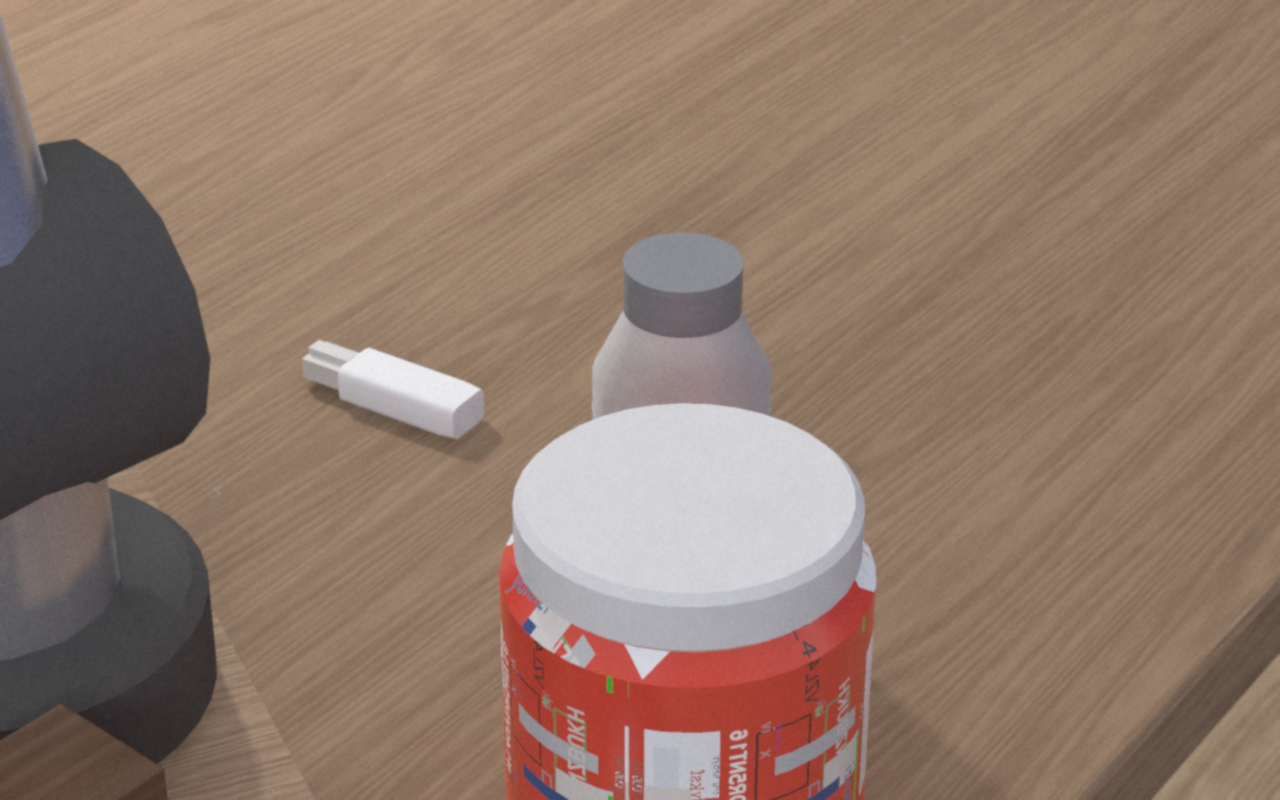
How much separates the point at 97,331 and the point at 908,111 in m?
0.427

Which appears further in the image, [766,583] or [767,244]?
[767,244]

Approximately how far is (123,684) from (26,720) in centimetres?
2.5

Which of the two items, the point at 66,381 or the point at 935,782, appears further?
the point at 935,782

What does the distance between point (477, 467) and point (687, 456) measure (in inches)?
8.18

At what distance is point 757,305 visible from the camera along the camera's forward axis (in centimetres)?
88.4

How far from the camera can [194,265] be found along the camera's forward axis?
0.905 metres

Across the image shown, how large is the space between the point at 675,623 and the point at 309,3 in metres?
0.559

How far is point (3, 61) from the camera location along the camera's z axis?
0.637 meters

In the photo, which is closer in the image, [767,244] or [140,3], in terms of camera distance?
[767,244]

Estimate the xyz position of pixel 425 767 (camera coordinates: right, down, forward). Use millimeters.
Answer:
(-53, 91, 696)

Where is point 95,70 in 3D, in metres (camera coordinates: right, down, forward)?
(-0.198, -0.120, 1.025)

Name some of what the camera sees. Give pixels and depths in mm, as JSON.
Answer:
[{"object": "plug", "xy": [396, 388], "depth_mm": 822}]

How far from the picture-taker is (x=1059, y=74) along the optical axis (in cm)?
102.3

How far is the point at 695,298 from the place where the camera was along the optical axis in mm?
688

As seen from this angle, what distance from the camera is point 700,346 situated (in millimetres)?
695

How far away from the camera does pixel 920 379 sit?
84.8cm

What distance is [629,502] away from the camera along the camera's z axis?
0.593 meters
